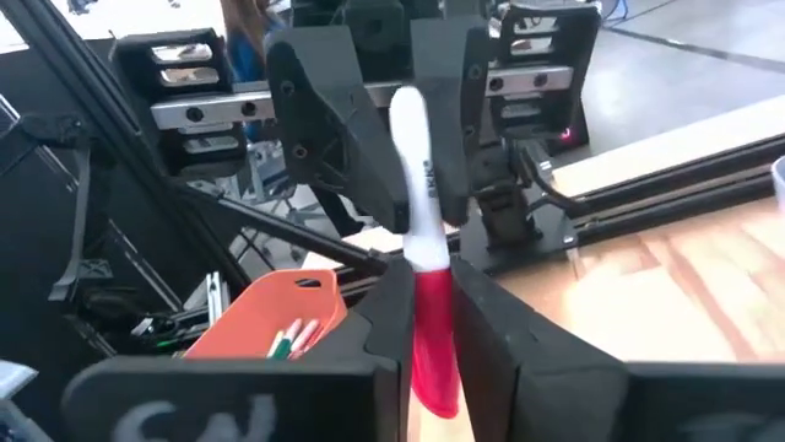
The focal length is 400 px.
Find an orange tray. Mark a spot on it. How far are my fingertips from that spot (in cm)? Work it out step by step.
Where the fingertips would meet: pixel (427, 288), depth ≈ 10.9 cm
Orange tray: pixel (279, 300), depth ≈ 51.9 cm
Ahead = object depth - fingertip depth = 51.9 - 10.9 = 41.0 cm
Right of the fingertips ≈ -15.5 cm
Down from the fingertips ≈ 8.5 cm
Straight-line distance = sqrt(ahead^2 + right^2 + down^2) = sqrt(41.0^2 + (-15.5)^2 + 8.5^2) = 44.6 cm
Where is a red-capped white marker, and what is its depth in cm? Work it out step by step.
Position in the image: (434, 366)
Opposite edges: (403, 254), (447, 250)
Size in pixels = sqrt((447 - 403)^2 + (254 - 250)^2) = 44 px
Real size ≈ 1.2 cm
Distance = focal length * real size / size in pixels = 400 * 1.2 / 44 = 10.9 cm
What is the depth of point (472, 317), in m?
0.082
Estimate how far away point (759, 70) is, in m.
2.292
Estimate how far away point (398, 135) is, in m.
0.127
